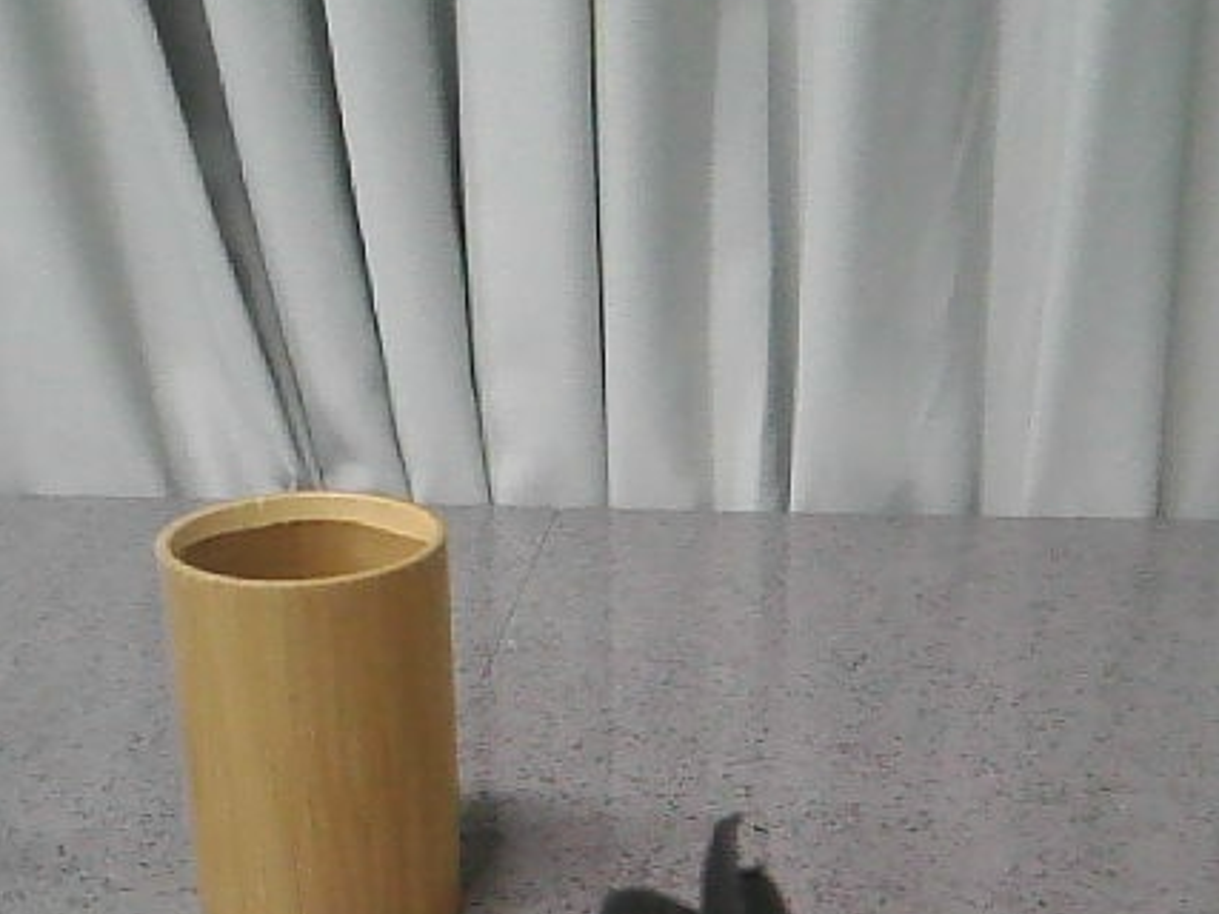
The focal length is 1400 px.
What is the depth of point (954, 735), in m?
0.576
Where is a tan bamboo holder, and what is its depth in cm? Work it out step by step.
Pixel: (306, 598)
Opposite edges: (187, 753), (451, 720)
Apparent span = sqrt((451 - 187)^2 + (753 - 720)^2) = 266 px
True span ≈ 7.7 cm
Distance from the camera = focal length * true span / apparent span = 1400 * 7.7 / 266 = 40.5 cm
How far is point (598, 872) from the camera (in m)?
0.481
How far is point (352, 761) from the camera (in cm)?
40.0
